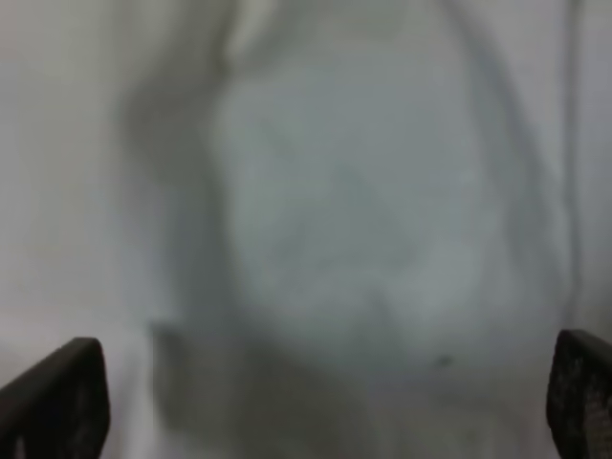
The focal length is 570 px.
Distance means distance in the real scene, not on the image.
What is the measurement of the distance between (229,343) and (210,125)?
67 millimetres

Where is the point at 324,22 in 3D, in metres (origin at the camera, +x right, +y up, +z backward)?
(0.006, 0.059, -0.161)

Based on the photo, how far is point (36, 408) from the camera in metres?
0.093

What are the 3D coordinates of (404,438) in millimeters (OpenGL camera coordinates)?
(33, -67, -189)

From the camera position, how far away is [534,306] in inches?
7.17

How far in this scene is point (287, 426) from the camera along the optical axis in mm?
188

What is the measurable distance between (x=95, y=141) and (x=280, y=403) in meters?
0.098

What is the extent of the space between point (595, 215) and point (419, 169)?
0.056 m

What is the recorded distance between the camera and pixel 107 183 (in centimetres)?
16.9

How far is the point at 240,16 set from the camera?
0.160 meters

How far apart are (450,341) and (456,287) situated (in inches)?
0.71

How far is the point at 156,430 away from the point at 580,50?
0.172 m

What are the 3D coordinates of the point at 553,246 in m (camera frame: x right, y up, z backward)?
(0.076, -0.004, -0.178)

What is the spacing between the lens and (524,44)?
0.540 ft

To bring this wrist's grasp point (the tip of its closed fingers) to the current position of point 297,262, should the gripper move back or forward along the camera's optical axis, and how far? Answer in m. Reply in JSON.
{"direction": "forward", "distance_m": 0.056}

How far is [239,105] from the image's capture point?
0.166 m

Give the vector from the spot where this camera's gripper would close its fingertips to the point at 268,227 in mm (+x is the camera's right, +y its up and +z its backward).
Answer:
(-16, 32, -54)

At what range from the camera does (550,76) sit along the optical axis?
16.7 centimetres

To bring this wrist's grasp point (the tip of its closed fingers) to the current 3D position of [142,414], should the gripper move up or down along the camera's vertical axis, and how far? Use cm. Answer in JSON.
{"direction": "down", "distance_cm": 2.7}

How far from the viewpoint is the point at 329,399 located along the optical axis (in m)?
0.186

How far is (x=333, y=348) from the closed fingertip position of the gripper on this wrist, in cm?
6.4

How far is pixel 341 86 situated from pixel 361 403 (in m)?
0.099
